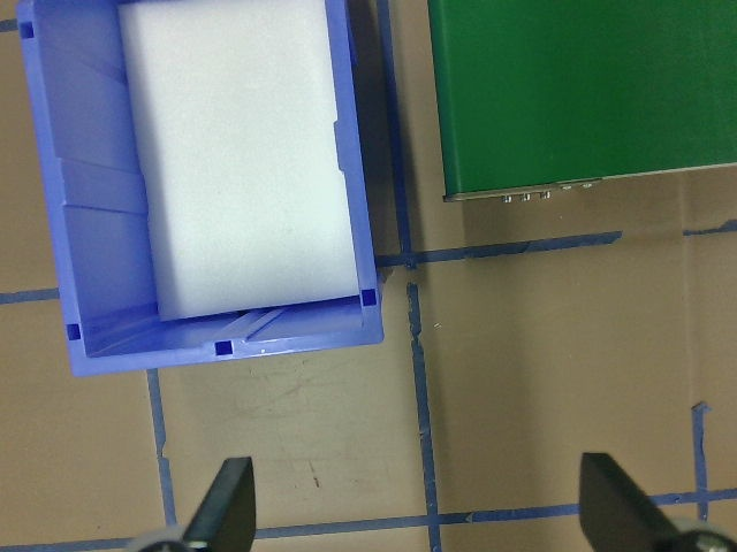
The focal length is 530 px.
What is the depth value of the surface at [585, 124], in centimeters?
38.6
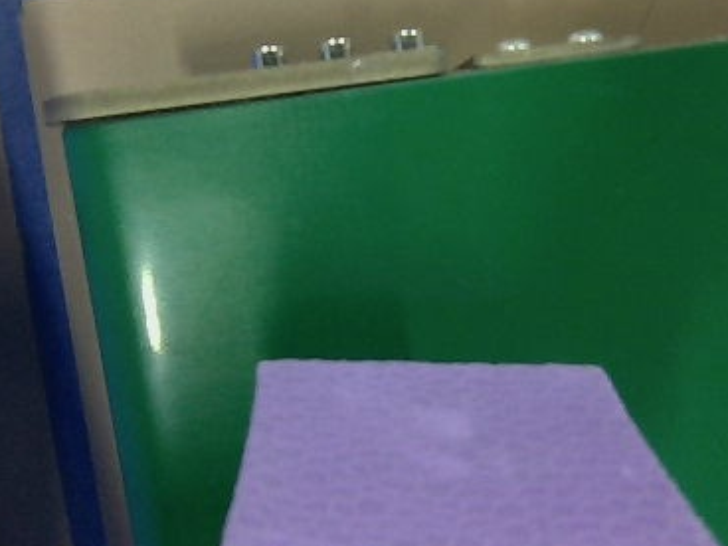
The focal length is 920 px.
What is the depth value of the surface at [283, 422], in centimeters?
13.9
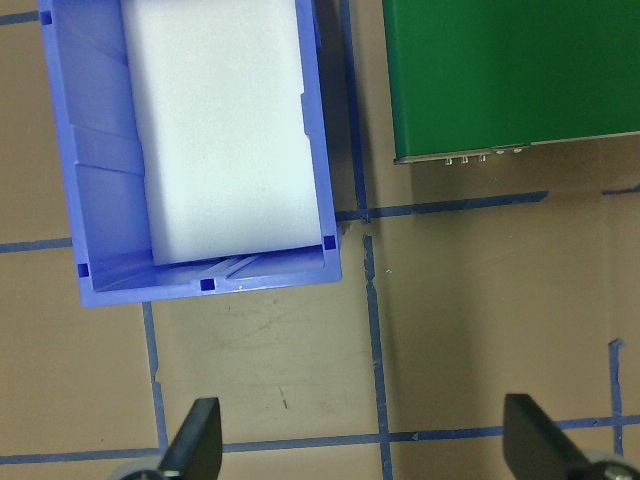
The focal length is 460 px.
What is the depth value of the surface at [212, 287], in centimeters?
35.0
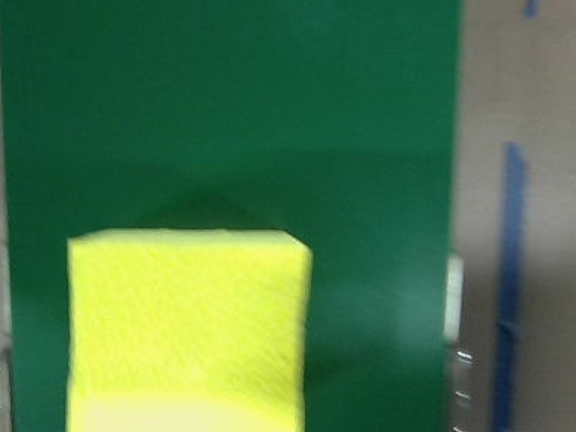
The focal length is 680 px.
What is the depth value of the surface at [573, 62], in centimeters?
29.4
